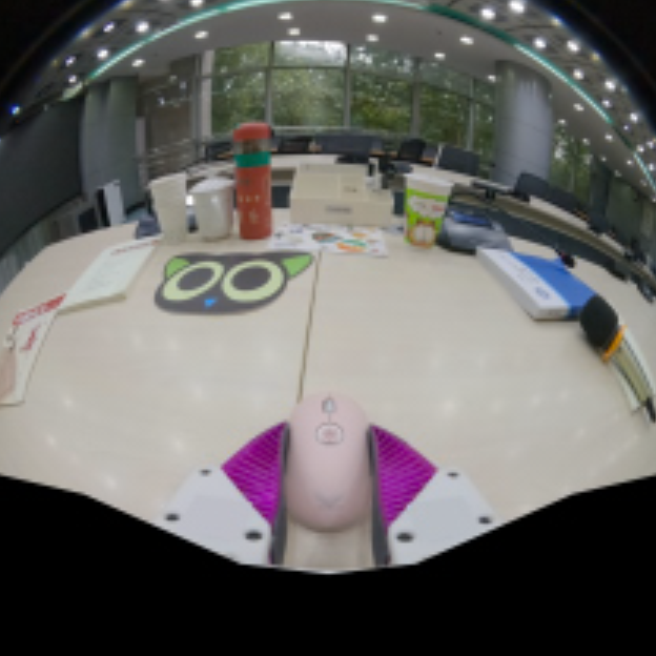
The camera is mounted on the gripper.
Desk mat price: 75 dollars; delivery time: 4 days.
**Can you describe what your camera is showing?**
A wide fisheye view of a meeting room shows a pale table with cups, a bottle, boxes and papers, and a mouse between two gripper fingers.

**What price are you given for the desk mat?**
75 dollars

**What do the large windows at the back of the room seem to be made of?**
Glass

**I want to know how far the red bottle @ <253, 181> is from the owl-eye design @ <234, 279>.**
18.5 cm

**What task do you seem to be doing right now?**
I seem to be gripping or releasing a pink computer mouse on a table.

